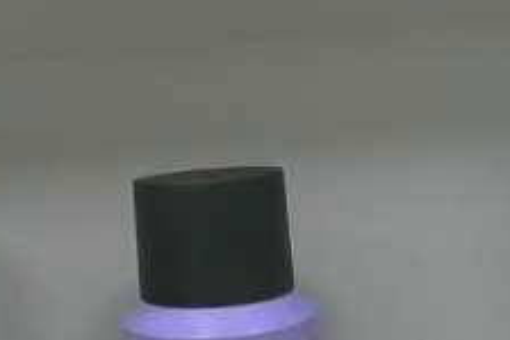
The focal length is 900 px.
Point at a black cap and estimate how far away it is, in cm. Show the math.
Pixel: (212, 238)
Opposite edges: (137, 243), (287, 232)
Span in pixels = √((287 - 137)² + (243 - 232)²) = 150 px
Actual span ≈ 3.2 cm
Depth = focal length · actual span / span in pixels = 900 · 3.2 / 150 = 19.2 cm
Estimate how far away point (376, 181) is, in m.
0.238
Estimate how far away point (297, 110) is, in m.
0.240
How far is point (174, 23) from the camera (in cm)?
24.2
